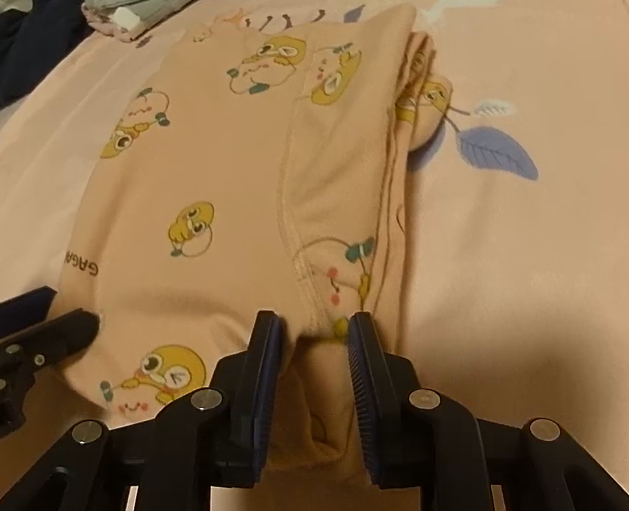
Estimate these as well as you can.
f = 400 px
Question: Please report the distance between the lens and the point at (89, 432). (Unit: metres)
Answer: 0.067 m

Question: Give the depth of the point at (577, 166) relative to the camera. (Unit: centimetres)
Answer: 14.0 cm

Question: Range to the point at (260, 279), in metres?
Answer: 0.136 m

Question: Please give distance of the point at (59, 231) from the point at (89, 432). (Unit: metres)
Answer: 0.226 m

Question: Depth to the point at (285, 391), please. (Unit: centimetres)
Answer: 11.6 cm

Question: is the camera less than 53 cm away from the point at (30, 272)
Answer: yes

